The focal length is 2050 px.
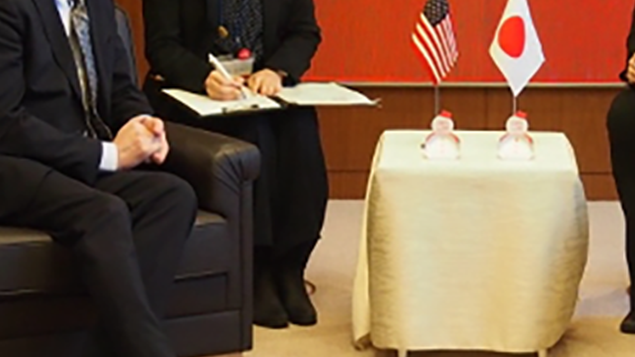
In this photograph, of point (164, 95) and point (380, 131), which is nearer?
point (164, 95)

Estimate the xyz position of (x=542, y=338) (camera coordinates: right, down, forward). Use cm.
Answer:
(59, 42, 537)

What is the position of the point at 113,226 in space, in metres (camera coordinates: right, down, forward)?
(-0.48, 0.11, 4.85)

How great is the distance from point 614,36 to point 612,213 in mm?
644

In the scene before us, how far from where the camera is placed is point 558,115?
7584 millimetres

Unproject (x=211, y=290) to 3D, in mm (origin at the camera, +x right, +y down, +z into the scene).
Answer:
(-268, 285, 5224)

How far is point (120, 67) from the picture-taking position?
5458 mm

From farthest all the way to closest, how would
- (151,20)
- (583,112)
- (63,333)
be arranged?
1. (583,112)
2. (151,20)
3. (63,333)

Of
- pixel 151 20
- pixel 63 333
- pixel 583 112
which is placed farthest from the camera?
pixel 583 112

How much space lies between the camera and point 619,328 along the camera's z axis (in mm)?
5819

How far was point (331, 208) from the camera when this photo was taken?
7.52m

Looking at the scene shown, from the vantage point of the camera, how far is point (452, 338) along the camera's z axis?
212 inches

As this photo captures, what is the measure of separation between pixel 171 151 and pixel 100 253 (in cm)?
66

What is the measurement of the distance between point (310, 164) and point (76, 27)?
103cm

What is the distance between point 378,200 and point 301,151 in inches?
26.6

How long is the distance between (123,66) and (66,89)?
32 centimetres

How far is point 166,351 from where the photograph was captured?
15.4ft

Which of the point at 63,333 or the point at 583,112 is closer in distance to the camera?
the point at 63,333

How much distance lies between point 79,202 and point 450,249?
3.40 ft

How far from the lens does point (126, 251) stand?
190 inches

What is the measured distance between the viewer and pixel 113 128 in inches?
214

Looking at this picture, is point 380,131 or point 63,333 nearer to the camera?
point 63,333

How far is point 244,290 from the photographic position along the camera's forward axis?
529cm
